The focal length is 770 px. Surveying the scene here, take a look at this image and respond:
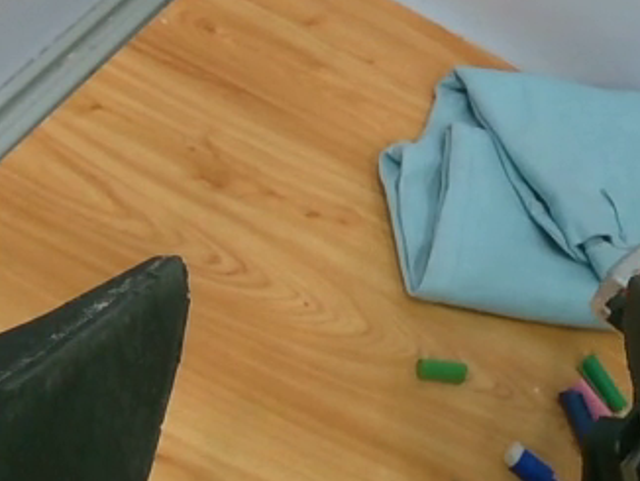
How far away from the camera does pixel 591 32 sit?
0.652 metres

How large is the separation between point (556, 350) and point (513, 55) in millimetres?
303

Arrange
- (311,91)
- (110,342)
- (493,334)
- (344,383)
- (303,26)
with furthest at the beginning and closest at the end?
(303,26)
(311,91)
(493,334)
(344,383)
(110,342)

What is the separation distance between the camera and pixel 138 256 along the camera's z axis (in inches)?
18.49

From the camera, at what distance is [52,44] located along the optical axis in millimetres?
583

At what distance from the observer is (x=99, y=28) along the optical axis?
23.48 inches

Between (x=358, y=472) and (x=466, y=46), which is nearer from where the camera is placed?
(x=358, y=472)

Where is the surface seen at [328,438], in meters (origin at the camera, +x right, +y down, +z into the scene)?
(0.006, 0.110, 0.439)

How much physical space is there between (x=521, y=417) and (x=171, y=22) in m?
0.382

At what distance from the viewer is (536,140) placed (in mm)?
579

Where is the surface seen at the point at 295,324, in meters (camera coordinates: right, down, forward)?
(-0.014, 0.050, 0.472)

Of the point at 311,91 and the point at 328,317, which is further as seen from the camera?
the point at 311,91

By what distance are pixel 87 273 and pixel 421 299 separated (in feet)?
0.678

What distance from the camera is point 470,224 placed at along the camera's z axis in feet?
1.691

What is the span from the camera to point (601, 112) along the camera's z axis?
2.040 ft

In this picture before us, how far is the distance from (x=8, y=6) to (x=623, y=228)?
1.492 feet

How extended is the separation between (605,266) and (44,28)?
1.431 feet

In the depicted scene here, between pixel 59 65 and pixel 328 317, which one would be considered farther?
pixel 59 65

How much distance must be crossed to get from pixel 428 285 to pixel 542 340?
3.82 inches

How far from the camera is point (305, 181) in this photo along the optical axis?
537 millimetres

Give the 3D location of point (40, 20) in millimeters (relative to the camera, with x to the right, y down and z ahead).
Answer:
(-197, -157, 557)

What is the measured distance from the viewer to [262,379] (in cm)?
44.7

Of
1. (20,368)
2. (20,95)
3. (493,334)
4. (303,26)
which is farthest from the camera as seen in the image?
(303,26)
